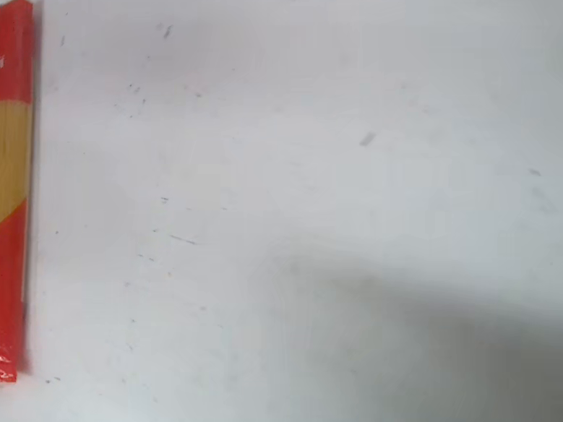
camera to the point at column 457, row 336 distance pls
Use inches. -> 8.7 inches
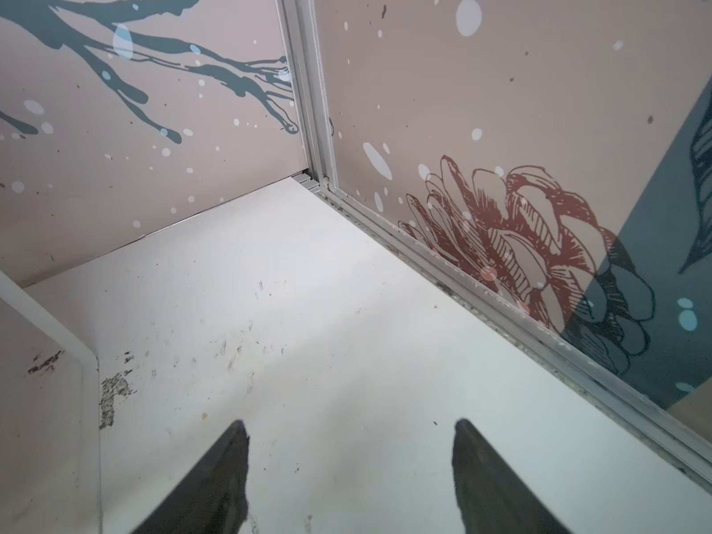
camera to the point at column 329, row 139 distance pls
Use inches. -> 19.4 inches
